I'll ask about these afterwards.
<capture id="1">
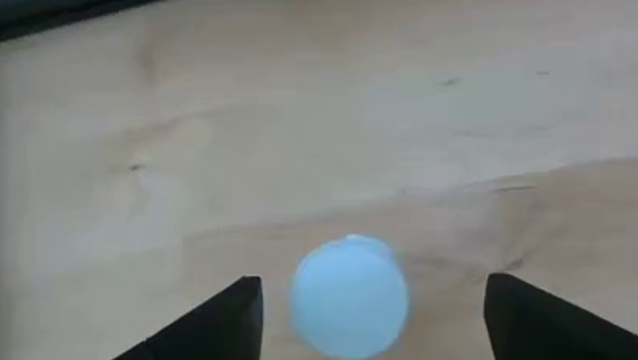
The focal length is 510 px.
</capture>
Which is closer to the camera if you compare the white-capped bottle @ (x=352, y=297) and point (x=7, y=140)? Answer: the white-capped bottle @ (x=352, y=297)
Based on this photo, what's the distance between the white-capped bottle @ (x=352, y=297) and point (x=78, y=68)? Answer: 6.3 inches
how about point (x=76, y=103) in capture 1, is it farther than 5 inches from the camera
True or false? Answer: true
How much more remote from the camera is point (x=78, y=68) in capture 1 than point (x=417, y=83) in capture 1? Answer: 1.1 inches
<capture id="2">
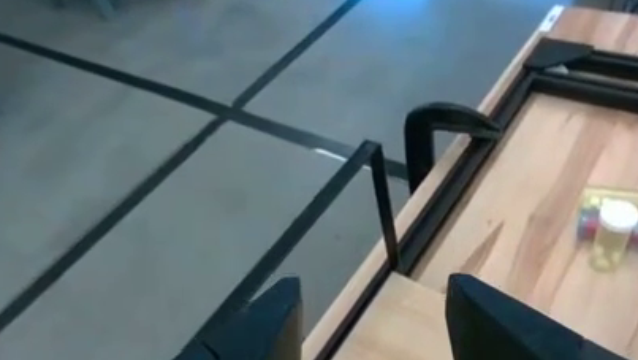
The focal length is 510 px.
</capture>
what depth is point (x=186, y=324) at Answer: 58.5 inches
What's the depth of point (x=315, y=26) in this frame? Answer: 103.9 inches
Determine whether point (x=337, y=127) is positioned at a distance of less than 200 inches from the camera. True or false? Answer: true
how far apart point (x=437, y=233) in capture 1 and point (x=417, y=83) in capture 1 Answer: 2.1 inches
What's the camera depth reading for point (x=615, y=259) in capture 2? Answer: 16.0 inches
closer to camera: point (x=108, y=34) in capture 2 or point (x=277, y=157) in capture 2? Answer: point (x=277, y=157) in capture 2
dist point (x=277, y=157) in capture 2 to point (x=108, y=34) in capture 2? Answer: 67.2 inches
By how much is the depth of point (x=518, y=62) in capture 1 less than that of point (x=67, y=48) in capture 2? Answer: 112.1 inches
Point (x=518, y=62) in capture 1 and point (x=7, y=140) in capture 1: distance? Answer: 7.8 inches
